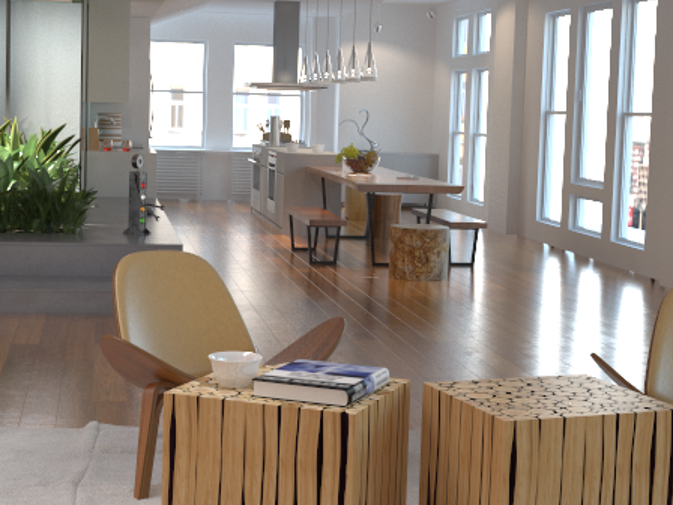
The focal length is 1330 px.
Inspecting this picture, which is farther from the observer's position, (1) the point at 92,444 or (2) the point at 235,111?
(2) the point at 235,111

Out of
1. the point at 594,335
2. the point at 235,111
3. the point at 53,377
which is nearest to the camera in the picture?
the point at 53,377

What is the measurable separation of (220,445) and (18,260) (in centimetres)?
538

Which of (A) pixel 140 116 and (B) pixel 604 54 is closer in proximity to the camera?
(B) pixel 604 54

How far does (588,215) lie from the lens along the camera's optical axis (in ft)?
41.1

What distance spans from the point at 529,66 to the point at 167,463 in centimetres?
1100

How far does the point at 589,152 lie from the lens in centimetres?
1250

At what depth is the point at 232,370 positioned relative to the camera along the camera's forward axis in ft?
12.0

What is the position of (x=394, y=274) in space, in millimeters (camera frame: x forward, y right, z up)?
(10309, 447, -167)

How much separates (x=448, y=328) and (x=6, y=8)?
7.15 meters

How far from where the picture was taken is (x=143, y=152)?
12976 mm

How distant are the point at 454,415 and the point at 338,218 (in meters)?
7.44

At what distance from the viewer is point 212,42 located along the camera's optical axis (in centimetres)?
1801

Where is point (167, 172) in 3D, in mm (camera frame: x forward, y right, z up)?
(18103, -2298, 1094)

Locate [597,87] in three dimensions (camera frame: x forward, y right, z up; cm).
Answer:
(1232, 242, 153)

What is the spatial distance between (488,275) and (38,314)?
4.00 meters

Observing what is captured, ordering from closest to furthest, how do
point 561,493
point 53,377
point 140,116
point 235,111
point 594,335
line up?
1. point 561,493
2. point 53,377
3. point 594,335
4. point 140,116
5. point 235,111

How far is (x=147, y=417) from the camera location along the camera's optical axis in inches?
174

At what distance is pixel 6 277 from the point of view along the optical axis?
856 centimetres

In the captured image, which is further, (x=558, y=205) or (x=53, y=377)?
(x=558, y=205)

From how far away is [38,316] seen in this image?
800 centimetres

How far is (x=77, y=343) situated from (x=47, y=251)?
165 cm

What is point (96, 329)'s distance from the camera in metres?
7.60
